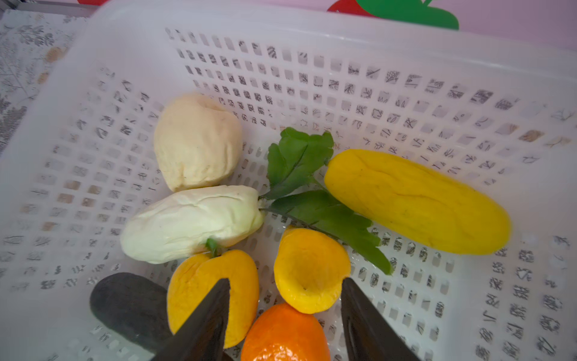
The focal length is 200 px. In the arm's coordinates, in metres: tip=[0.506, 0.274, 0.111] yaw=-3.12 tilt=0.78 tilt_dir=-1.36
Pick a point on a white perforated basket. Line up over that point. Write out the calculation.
White perforated basket: pixel (463, 103)
Spot straight below the gripper: (295, 276)
Gap right in the image ≈ 0.097 m
Gap up in the image ≈ 0.085 m
Image right, in the arm's axes = (cos(yaw), sin(yaw)) = (cos(-3.12), sin(-3.12)) = (-1.000, -0.022)
Image up, in the arm's axes = (-sin(yaw), cos(yaw)) = (0.022, -1.000)
Move = gap right × image right + gap up × image up = 0.097 × (-1.000, -0.022) + 0.085 × (0.022, -1.000) = (-0.095, -0.087) m
Target = tip + move = (0.506, 0.274) + (-0.095, -0.087) = (0.411, 0.187) m
Distance to move = √((-0.095)² + (-0.087)²) = 0.129 m
Lined up already (within 0.02 m)? 0.129 ≥ 0.02, so no
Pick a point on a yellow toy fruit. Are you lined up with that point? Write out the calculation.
Yellow toy fruit: pixel (429, 207)
Spot straight below the gripper: (295, 276)
Gap right in the image ≈ 0.086 m
Gap up in the image ≈ 0.039 m
Image right, in the arm's axes = (cos(yaw), sin(yaw)) = (cos(-3.12), sin(-3.12)) = (-1.000, -0.022)
Image up, in the arm's axes = (-sin(yaw), cos(yaw)) = (0.022, -1.000)
Move = gap right × image right + gap up × image up = 0.086 × (-1.000, -0.022) + 0.039 × (0.022, -1.000) = (-0.085, -0.041) m
Target = tip + move = (0.506, 0.274) + (-0.085, -0.041) = (0.421, 0.233) m
Distance to move = √((-0.085)² + (-0.041)²) = 0.094 m
Lined up (within 0.02 m)? 0.094 ≥ 0.02, so no
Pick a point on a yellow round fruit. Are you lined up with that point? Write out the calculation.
Yellow round fruit: pixel (197, 275)
Spot straight below the gripper: (295, 276)
Gap right in the image ≈ -0.065 m
Gap up in the image ≈ 0.001 m
Image right, in the arm's axes = (cos(yaw), sin(yaw)) = (cos(-3.12), sin(-3.12)) = (-1.000, -0.022)
Image up, in the arm's axes = (-sin(yaw), cos(yaw)) = (0.022, -1.000)
Move = gap right × image right + gap up × image up = -0.065 × (-1.000, -0.022) + 0.001 × (0.022, -1.000) = (0.065, 0.000) m
Target = tip + move = (0.506, 0.274) + (0.065, 0.000) = (0.571, 0.274) m
Distance to move = √(0.065² + 0.000²) = 0.065 m
Lined up (within 0.02 m)? 0.065 ≥ 0.02, so no
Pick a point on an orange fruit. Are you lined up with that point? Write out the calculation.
Orange fruit: pixel (285, 336)
Spot straight below the gripper: (295, 276)
Gap right in the image ≈ -0.009 m
Gap up in the image ≈ -0.035 m
Image right, in the arm's axes = (cos(yaw), sin(yaw)) = (cos(-3.12), sin(-3.12)) = (-1.000, -0.022)
Image up, in the arm's axes = (-sin(yaw), cos(yaw)) = (0.022, -1.000)
Move = gap right × image right + gap up × image up = -0.009 × (-1.000, -0.022) + (-0.035) × (0.022, -1.000) = (0.008, 0.035) m
Target = tip + move = (0.506, 0.274) + (0.008, 0.035) = (0.514, 0.309) m
Distance to move = √(0.008² + 0.035²) = 0.036 m
Lined up (within 0.02 m)? 0.036 ≥ 0.02, so no
